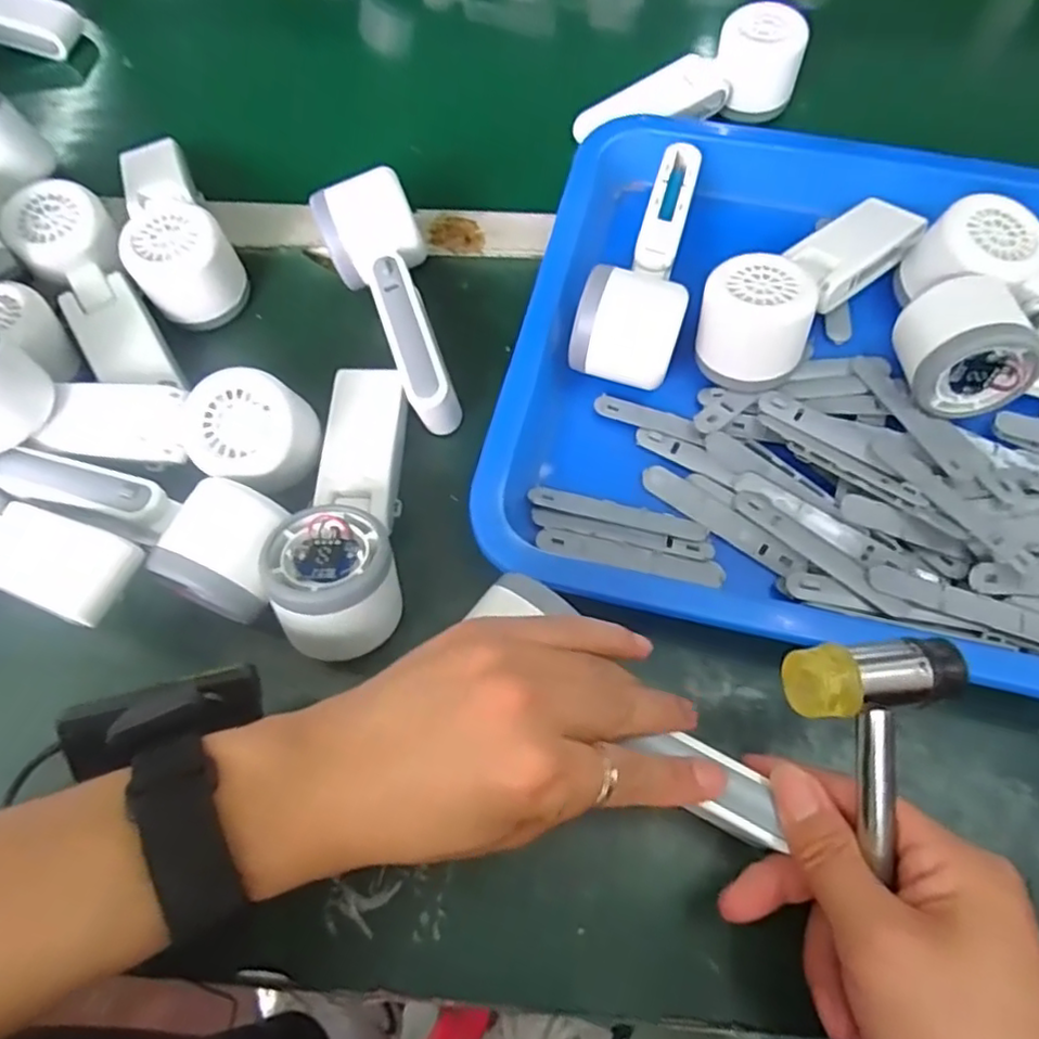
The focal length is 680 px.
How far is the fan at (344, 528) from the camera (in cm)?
34.6
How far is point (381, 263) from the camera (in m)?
0.362
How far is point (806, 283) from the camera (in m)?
0.362
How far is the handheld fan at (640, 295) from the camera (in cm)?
39.7
